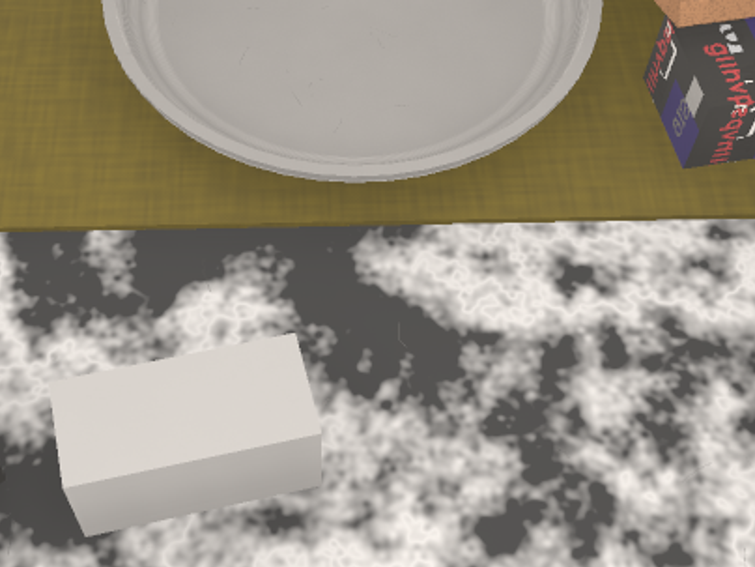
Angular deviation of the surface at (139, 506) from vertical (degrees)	0
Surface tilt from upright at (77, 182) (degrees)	90
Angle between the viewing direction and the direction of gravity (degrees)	33
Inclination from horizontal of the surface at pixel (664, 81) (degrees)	90
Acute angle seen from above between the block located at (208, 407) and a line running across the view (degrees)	15
